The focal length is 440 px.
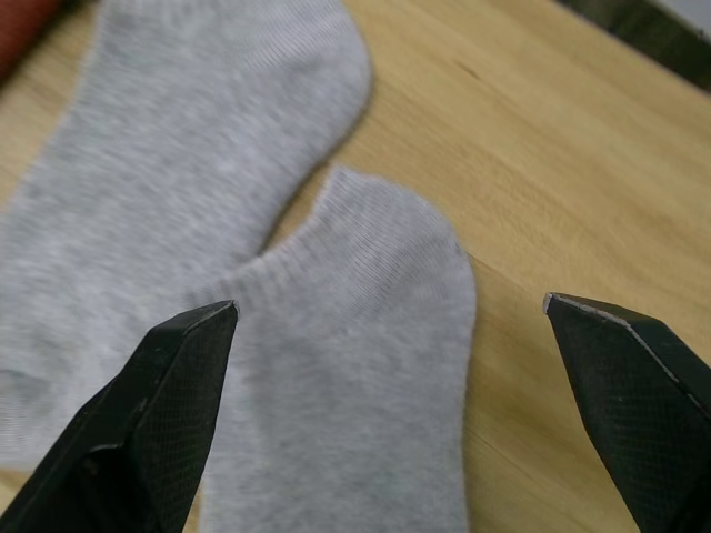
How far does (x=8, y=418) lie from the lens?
13.2 cm

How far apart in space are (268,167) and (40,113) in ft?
0.285

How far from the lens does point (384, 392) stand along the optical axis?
5.32 inches

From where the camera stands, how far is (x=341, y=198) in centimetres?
14.8

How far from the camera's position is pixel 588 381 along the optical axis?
84 mm

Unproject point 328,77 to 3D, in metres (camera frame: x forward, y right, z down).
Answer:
(0.160, -0.010, -0.068)

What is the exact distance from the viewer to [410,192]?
0.152 metres

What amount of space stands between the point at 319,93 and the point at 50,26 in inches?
4.15

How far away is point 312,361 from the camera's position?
13.5 cm

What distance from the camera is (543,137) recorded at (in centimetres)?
16.7

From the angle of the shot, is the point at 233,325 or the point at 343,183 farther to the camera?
the point at 343,183

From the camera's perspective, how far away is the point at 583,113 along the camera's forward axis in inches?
6.72

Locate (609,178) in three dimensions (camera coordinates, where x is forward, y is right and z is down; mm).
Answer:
(166, 98, -32)

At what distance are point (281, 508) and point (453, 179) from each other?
0.123 meters

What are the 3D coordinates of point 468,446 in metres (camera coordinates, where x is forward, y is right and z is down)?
(0.138, 0.037, 0.060)

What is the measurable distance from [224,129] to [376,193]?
0.190 feet

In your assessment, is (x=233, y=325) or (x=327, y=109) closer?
(x=233, y=325)

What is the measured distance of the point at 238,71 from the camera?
0.514ft

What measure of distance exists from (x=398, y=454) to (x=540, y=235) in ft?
0.300

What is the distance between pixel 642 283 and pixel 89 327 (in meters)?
0.193
